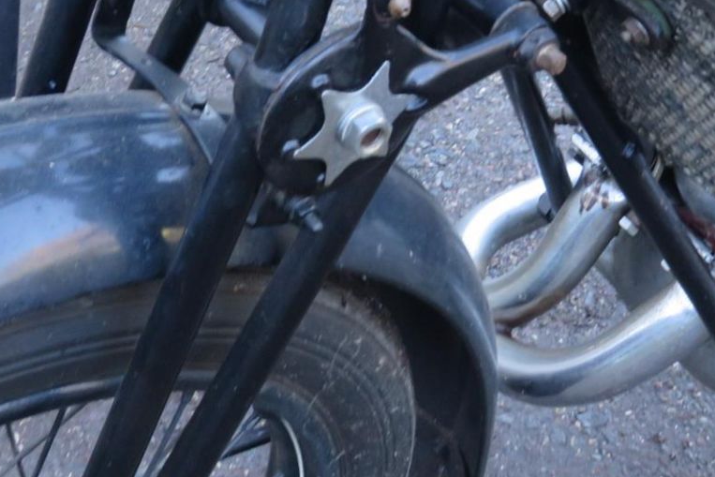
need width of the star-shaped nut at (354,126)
~5.6 cm
